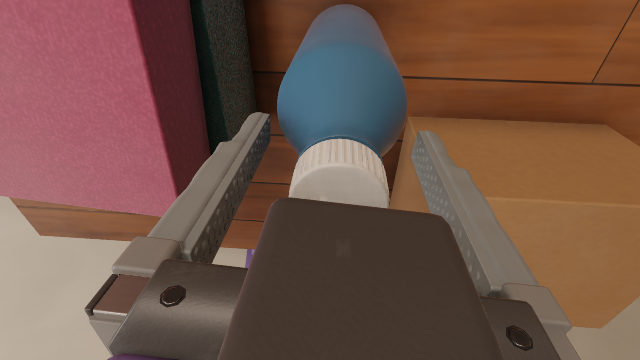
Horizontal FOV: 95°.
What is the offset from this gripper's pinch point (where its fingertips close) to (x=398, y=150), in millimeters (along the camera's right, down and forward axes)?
(77, -9, 170)

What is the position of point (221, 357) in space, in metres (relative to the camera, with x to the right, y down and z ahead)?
(-0.010, 0.018, 0.030)

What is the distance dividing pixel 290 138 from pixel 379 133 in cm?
4.4

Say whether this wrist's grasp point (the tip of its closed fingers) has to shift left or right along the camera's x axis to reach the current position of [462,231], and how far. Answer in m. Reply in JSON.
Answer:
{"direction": "right", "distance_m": 0.035}

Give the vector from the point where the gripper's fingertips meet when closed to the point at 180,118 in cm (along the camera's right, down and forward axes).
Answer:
(-10.1, -1.4, 2.1)

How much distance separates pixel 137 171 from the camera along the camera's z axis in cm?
18.7

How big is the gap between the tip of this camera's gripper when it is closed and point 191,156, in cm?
11.4

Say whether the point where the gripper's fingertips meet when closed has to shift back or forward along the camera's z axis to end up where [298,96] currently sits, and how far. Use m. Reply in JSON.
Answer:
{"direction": "back", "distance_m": 0.033}

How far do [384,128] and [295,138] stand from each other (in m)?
0.04

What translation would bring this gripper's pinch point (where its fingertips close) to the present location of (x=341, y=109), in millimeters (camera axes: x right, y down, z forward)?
(-4, -3, -47)

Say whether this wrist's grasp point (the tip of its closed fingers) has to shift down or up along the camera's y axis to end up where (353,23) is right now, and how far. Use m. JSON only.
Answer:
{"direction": "up", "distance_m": 0.069}

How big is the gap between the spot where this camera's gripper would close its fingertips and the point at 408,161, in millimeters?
150

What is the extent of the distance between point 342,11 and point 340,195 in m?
0.17

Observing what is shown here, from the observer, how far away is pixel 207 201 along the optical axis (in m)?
0.10

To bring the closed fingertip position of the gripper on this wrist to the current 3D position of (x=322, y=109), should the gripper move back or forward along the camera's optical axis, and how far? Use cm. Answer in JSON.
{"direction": "back", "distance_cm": 4.5}

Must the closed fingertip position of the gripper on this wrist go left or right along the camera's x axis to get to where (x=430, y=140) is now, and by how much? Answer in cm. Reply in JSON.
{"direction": "right", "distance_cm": 4.3}

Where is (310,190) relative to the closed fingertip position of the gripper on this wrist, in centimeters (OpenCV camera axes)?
(-1.6, 2.8, -7.1)

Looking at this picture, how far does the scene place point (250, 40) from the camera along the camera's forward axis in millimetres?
276

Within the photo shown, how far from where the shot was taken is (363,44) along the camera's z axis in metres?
0.14

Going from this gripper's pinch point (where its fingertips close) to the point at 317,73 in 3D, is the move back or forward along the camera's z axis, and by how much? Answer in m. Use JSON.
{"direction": "back", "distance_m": 0.036}
